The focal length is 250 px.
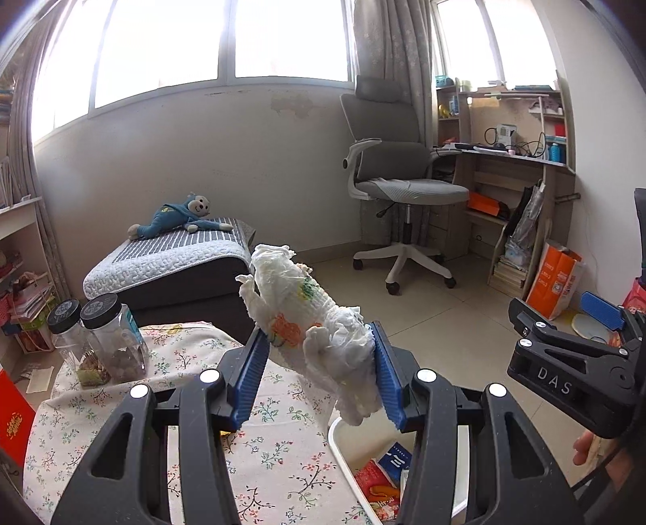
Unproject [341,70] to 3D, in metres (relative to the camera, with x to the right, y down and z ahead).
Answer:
(0.141, -1.182, 1.148)

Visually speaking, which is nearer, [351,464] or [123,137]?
[351,464]

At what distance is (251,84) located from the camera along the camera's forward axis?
99.0 cm

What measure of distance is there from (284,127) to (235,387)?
1.33 metres

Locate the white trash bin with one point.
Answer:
[341, 444]

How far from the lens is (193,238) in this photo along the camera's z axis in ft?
2.45

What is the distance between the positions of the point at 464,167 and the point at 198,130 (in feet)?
4.91

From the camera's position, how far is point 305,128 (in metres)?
1.19

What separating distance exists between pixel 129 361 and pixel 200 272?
12.88 inches

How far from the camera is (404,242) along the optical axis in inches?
50.31

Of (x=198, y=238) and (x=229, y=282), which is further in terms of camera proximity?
(x=198, y=238)

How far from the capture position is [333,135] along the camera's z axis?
49.52 inches

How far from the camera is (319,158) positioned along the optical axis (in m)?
1.28

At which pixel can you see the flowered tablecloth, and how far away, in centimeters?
(279, 444), 27.4 centimeters

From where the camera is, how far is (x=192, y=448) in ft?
0.14

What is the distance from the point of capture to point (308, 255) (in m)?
1.46

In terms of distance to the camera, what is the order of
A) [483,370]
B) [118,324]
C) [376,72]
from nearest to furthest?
[118,324] → [483,370] → [376,72]

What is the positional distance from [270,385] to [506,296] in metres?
1.22

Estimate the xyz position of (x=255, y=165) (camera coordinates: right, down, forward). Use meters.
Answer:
(-0.318, -0.516, 1.166)

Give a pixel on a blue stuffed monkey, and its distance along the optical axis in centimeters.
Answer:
(177, 214), 85.1 centimeters
